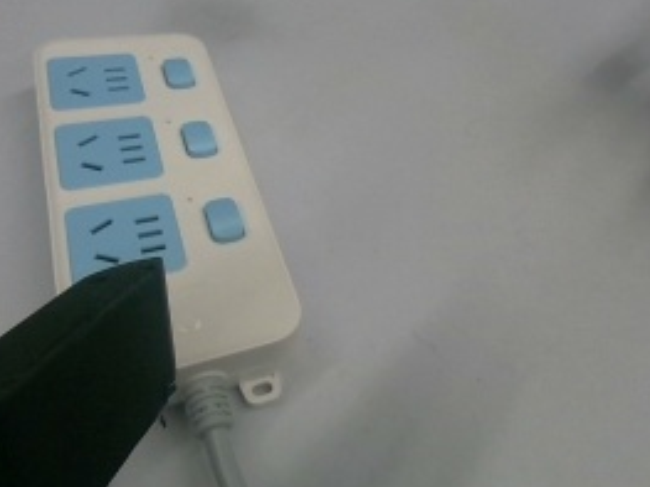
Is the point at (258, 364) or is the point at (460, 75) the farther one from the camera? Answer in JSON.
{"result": "point at (460, 75)"}

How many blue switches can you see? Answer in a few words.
Three blue switches

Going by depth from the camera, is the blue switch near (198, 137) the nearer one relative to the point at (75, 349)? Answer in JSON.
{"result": false}

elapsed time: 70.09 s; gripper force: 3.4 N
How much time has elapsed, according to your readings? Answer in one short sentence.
The elapsed time is 70.09 s.

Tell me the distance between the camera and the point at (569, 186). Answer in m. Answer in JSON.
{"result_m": 0.273}

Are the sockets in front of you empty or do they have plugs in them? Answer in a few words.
Empty, nothing plugged in

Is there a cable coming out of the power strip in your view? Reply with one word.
Yes

